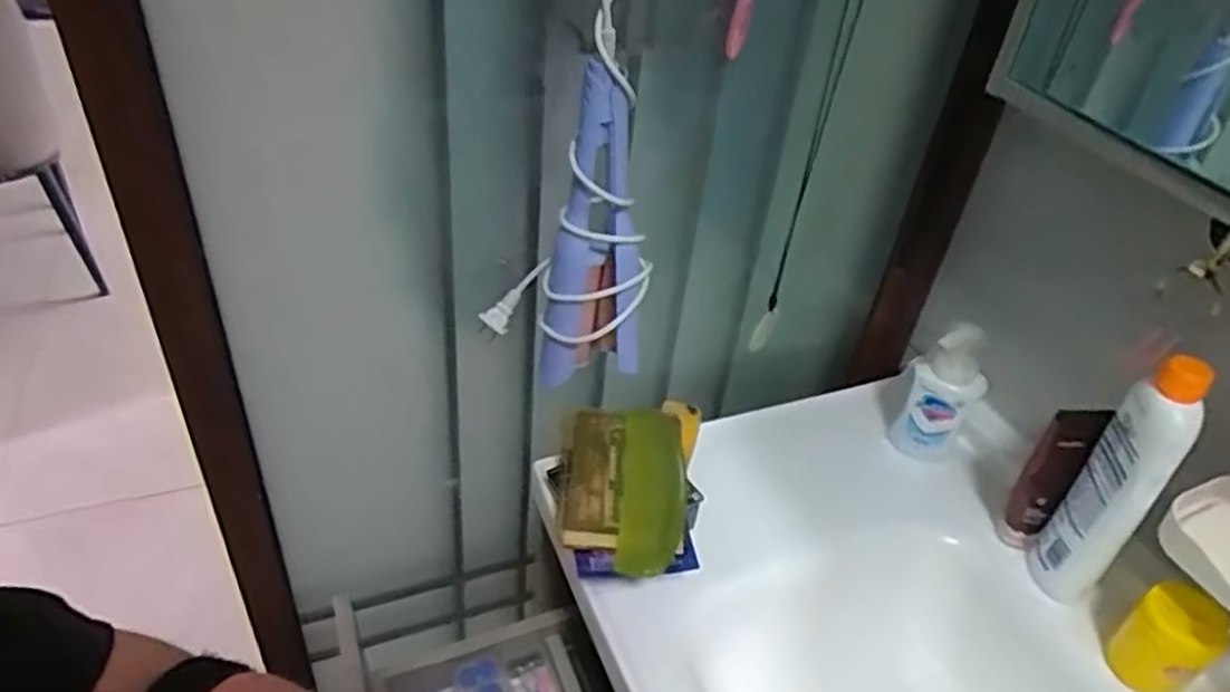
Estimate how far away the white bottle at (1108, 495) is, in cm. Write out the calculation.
Endpoints: (1200, 360), (1045, 593)
Physical span ≈ 23.3 cm
Span in the image = √((1200 − 1045)² + (593 − 360)²) = 280 px
Focal length ≈ 790 px
Depth = focal length × physical span / span in the image = 790 × 23.3 / 280 = 65.7 cm
